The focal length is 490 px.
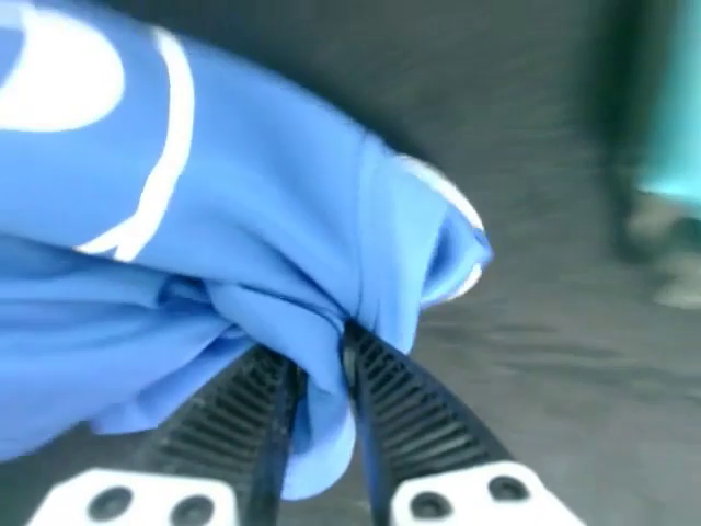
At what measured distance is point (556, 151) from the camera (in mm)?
151

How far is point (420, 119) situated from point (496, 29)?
3.3 cm

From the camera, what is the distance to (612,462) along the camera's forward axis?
0.18 m

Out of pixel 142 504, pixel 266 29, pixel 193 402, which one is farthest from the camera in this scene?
pixel 266 29

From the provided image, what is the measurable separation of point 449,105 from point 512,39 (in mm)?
25

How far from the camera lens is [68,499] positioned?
73 millimetres

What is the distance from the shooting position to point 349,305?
12.7 cm

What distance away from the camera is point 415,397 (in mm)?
101

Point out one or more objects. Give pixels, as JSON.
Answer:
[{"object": "blue shirt", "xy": [263, 251]}]

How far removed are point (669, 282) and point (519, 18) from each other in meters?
0.10

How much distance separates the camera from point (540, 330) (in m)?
0.17

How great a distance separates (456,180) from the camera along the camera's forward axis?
0.15m

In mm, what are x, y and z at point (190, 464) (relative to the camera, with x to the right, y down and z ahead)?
(-28, 34, 83)

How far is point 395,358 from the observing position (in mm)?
113

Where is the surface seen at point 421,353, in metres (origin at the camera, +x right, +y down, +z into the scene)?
(0.021, 0.031, 0.168)

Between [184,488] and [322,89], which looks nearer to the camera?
[184,488]

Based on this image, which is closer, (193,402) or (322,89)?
(193,402)

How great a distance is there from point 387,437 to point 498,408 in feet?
0.31
